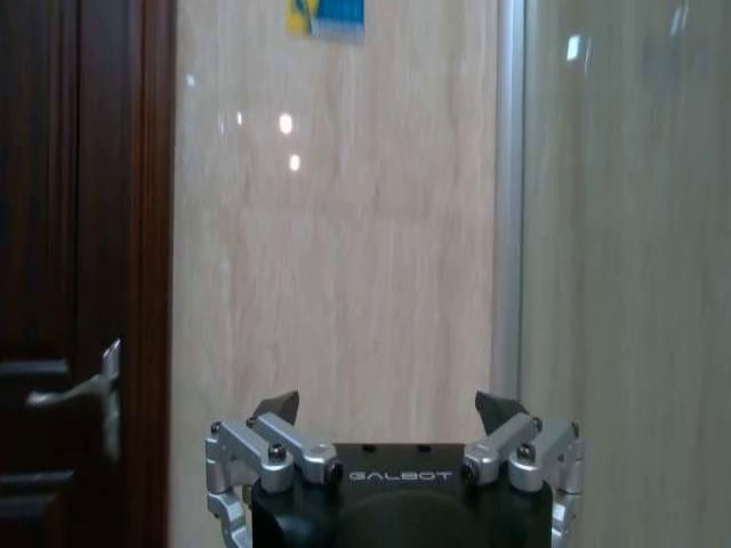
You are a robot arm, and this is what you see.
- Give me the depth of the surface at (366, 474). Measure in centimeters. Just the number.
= 12.8
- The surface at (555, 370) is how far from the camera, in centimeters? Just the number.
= 65.1
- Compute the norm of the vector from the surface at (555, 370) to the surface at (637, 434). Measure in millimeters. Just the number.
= 198
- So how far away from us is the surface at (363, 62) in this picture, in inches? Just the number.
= 23.1
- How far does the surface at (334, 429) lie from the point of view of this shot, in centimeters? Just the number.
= 58.7
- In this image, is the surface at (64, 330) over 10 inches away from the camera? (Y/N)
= Y.
